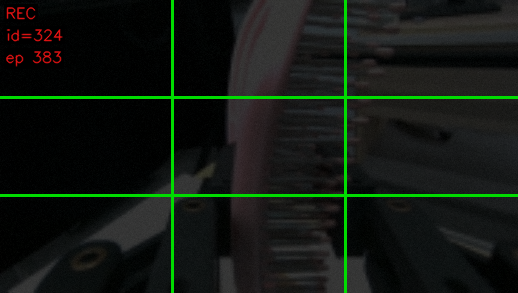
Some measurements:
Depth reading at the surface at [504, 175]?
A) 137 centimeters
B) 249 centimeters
A)
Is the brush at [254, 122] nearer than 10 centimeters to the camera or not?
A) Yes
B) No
A)
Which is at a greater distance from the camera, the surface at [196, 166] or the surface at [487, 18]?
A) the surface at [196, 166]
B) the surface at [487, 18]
A)
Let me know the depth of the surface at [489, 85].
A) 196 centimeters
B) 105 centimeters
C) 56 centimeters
B)
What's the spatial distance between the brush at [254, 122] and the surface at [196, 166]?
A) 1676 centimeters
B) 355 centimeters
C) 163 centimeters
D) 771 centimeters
C)
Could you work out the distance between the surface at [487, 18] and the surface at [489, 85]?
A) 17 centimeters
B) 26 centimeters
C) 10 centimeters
B)
